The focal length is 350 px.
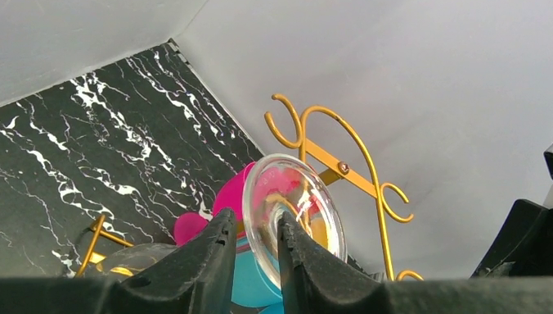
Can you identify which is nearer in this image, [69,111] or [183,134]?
[69,111]

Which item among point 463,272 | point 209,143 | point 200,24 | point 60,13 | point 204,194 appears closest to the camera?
point 60,13

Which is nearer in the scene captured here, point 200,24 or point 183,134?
point 183,134

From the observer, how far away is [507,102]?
0.61 m

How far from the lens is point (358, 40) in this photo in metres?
0.65

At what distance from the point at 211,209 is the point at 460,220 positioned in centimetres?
51.8

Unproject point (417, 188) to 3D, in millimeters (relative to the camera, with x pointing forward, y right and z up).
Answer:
(743, 292, -67)

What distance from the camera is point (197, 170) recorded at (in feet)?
2.01

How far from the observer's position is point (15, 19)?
1.087 ft

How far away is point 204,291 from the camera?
73mm

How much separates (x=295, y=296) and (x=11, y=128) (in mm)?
472

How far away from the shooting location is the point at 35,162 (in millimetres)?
416

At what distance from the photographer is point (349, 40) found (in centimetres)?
65.2

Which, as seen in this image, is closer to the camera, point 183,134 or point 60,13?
point 60,13

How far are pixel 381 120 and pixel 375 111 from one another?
0.02 m

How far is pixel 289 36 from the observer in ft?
2.26

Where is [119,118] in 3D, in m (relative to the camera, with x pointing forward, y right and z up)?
(0.541, -0.246, 0.060)

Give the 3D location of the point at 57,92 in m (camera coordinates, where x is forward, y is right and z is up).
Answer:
(0.484, -0.309, 0.091)

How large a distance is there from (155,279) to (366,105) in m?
0.67

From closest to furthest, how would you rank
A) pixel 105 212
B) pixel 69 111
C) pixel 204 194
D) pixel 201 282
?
pixel 201 282 → pixel 105 212 → pixel 69 111 → pixel 204 194

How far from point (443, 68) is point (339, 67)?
180mm

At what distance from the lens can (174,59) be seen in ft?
2.33

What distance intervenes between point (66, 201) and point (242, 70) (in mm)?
448
